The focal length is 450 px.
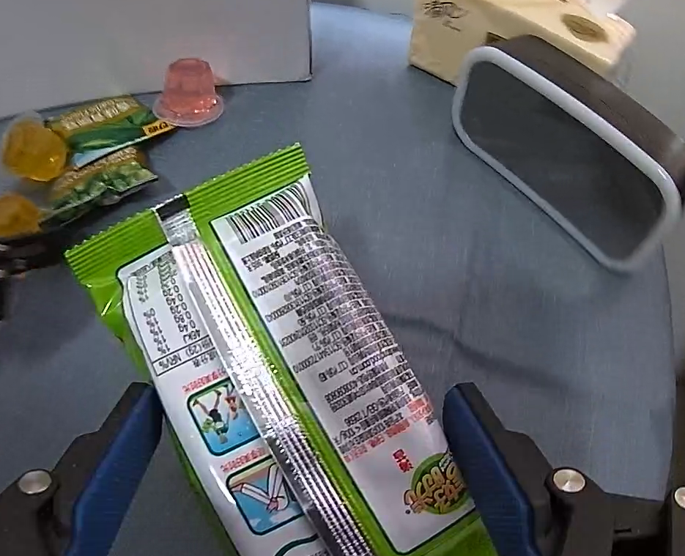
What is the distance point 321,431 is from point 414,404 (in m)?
0.024

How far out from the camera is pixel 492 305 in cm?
20.2

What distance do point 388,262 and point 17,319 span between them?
192mm

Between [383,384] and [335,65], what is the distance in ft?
0.857

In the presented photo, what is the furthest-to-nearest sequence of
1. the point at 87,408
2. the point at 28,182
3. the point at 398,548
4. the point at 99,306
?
the point at 28,182 > the point at 87,408 > the point at 99,306 > the point at 398,548

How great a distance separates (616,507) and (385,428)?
5.9 cm

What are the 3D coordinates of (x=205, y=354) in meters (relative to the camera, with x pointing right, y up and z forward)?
(-0.035, -0.020, 0.110)

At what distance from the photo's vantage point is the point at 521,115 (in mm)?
210

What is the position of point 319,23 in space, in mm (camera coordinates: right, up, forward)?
(-16, 214, 337)

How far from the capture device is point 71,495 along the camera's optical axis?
65 mm

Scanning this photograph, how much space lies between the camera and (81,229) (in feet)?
0.707

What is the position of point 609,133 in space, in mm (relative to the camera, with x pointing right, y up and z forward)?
(124, 65, 173)

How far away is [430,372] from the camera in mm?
185

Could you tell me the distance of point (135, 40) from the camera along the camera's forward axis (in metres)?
0.243

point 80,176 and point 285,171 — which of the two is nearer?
point 285,171

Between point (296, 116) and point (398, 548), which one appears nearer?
point (398, 548)

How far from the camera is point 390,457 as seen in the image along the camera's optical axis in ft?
0.345

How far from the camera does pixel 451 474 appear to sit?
0.105 m

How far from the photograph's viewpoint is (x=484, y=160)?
25.1cm

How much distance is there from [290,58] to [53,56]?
16.9 cm

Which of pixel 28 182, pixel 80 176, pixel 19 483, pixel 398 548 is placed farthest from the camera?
pixel 28 182

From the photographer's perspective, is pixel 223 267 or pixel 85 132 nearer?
pixel 223 267

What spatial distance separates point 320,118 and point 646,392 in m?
0.241
